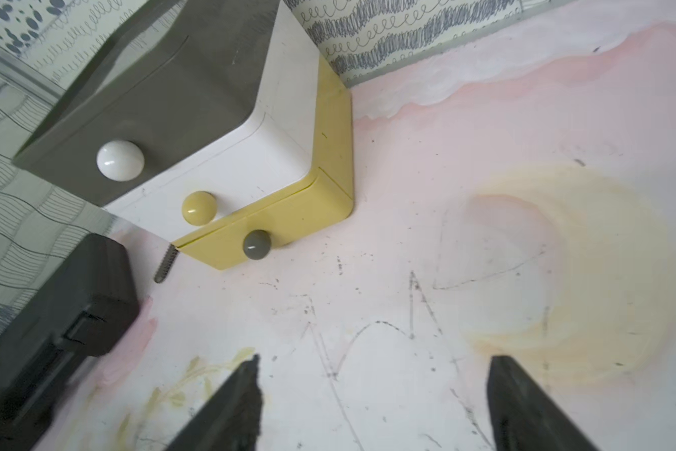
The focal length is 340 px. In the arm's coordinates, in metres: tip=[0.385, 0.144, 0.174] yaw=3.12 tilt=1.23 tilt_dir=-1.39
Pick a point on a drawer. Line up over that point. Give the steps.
Drawer: pixel (186, 59)
Spot straight below the gripper: (502, 441)
Offset right in the image ~ -0.108 m
Offset up in the image ~ 0.167 m
Image right, in the arm's axes = (cos(yaw), sin(yaw)) = (cos(3.12), sin(3.12)) = (-1.000, 0.022)
Image up, in the arm's axes = (-sin(yaw), cos(yaw)) = (-0.022, -1.000)
Move = offset right * image right + offset up * image up = -0.108 * (-1.000, 0.022) + 0.167 * (-0.022, -1.000) = (0.104, -0.169) m
Goal = tip + move = (0.385, 0.144) + (0.104, -0.169) = (0.489, -0.025) m
Length of the move = sqrt(0.104**2 + (-0.169)**2) = 0.198 m
Lined up before the move (within 0.02 m)? 0.198 >= 0.02, so no
